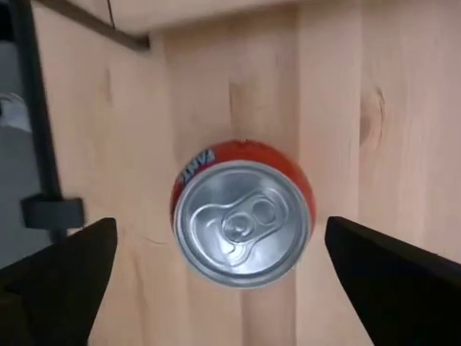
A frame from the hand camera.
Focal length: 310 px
Operator: Depth of the orange can @ (241, 223) from the viewer?
Robot: roughly 11.9 cm
Operator: To get my fingers lined up with the orange can @ (241, 223), which way and how far do I move sideways?
Robot: 0.7 cm to the right
